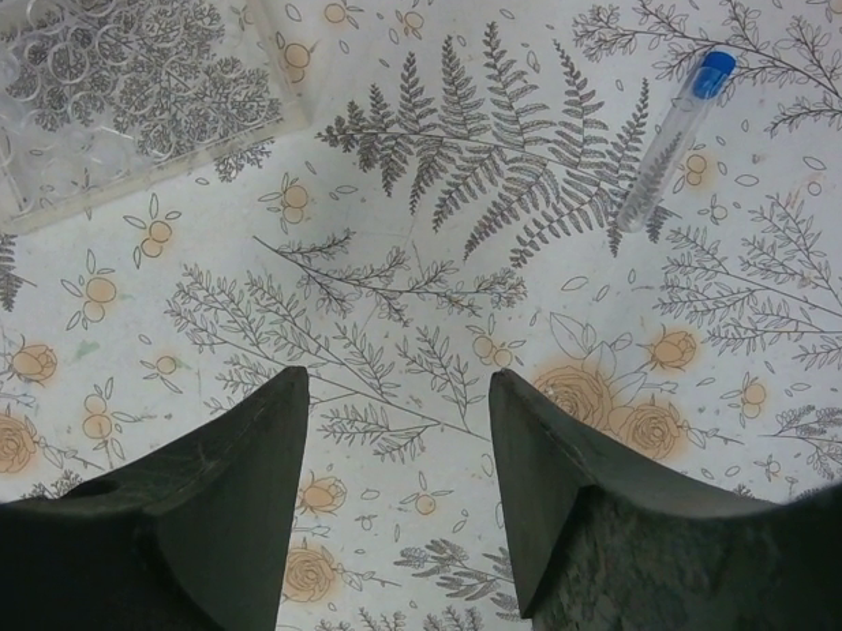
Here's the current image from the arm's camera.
Does hugging the left side of the frame give less or more clearance from the blue cap at [719, 62] than hugging the right side?

more

To slide the blue cap at [719, 62] to the horizontal centre of the photo, which way should it move, left or right?

left

